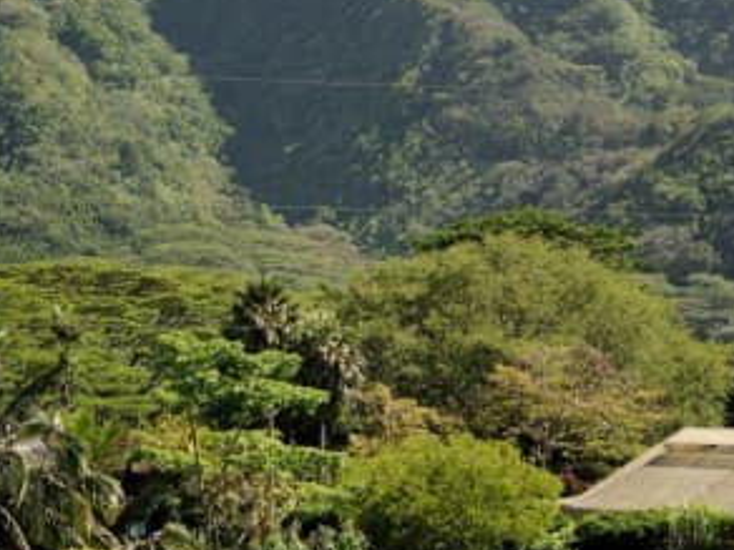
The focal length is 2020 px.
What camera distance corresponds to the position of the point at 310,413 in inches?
2557

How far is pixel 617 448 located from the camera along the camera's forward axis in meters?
71.2

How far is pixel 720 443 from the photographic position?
207ft

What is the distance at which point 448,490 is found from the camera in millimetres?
55258

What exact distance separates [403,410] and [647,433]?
10.1m

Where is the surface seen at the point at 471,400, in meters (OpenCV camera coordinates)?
(3.91, 4.72, 75.89)

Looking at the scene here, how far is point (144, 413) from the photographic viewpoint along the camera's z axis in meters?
72.4

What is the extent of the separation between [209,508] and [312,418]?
21.0 m

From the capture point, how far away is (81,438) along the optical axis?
4291 centimetres

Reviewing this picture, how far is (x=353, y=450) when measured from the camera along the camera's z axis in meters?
66.3

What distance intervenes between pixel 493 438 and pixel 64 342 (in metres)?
16.6

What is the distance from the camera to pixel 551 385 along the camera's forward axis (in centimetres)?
7332

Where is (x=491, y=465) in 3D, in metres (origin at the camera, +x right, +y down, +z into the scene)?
(3.42, 5.26, 55.64)

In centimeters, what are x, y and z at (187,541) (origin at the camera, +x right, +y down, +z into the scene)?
(-390, 578, 4368)

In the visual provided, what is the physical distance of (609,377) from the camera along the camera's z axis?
75913 mm
